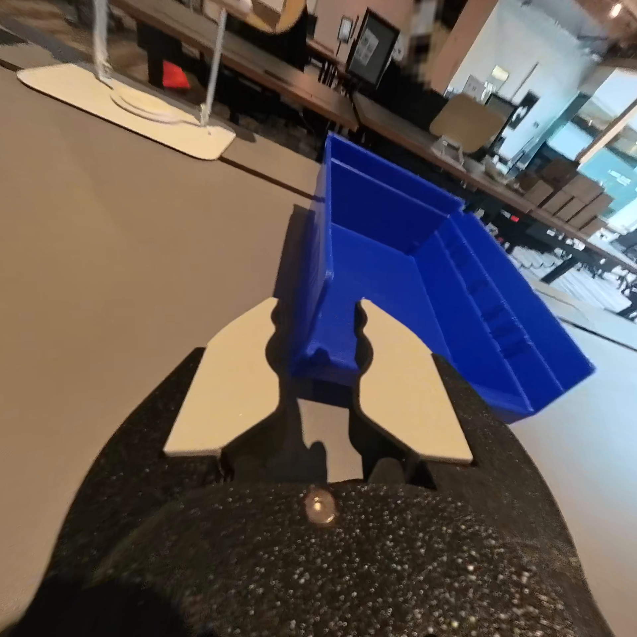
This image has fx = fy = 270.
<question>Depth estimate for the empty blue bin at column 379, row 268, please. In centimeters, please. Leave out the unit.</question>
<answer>36.4</answer>
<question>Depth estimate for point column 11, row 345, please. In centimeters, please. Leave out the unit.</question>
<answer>15.1</answer>
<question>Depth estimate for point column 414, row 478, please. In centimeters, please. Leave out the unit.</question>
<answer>6.5</answer>
